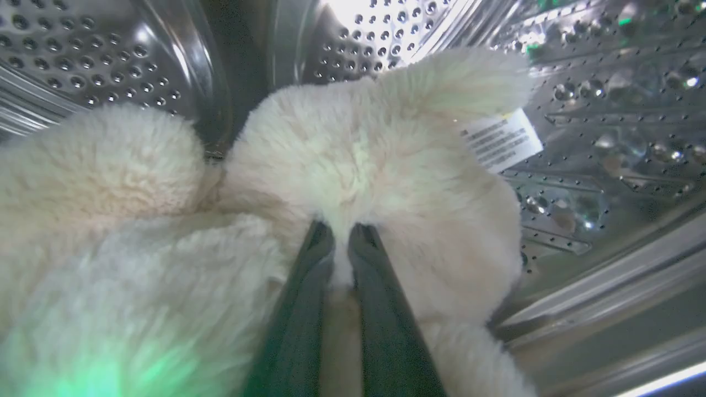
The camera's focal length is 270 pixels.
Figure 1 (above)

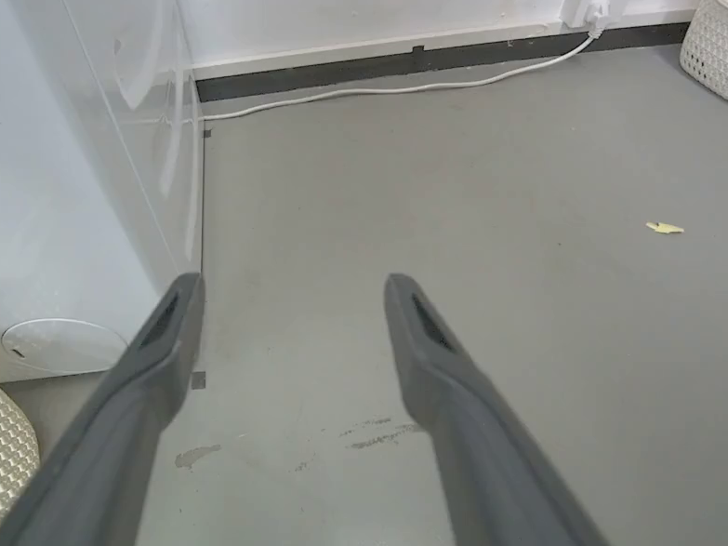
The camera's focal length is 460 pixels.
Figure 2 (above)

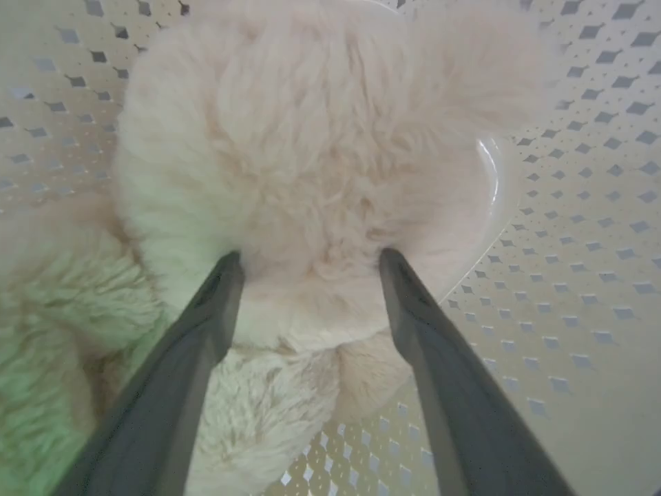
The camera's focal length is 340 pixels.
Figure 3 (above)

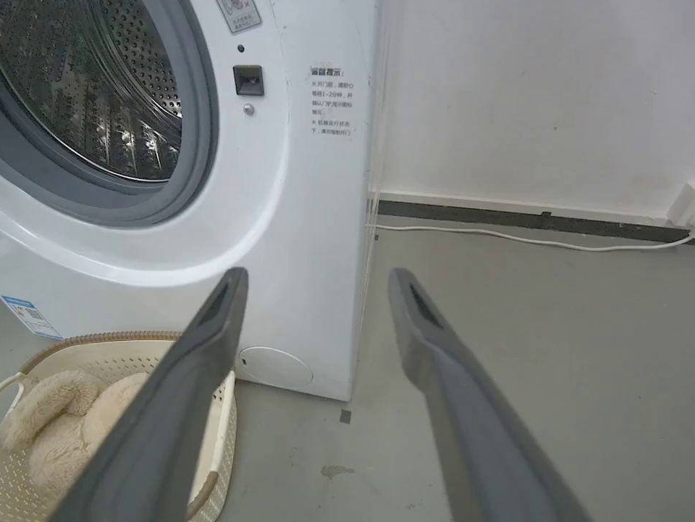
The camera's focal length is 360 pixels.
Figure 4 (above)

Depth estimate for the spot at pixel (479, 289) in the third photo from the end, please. 58.7 cm or so.
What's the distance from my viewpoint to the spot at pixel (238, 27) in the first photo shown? Looks like 24.1 cm.
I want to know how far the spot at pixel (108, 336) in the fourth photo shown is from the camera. 46.9 cm from the camera.
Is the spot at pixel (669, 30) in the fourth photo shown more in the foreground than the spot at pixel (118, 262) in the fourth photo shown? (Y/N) N
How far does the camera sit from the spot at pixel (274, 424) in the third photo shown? It's about 12.2 cm away.
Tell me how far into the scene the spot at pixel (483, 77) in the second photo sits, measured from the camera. About 83.7 cm.
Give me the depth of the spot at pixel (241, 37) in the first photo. Somewhere near 24.7 cm.
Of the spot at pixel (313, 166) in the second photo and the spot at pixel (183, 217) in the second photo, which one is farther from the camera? I think the spot at pixel (313, 166) in the second photo.
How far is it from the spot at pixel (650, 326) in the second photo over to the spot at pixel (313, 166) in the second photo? About 47.5 cm, straight-line.
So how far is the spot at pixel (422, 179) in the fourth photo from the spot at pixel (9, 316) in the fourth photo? Close to 97.8 cm.
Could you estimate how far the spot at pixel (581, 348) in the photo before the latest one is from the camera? It's roughly 14.0 cm from the lens.
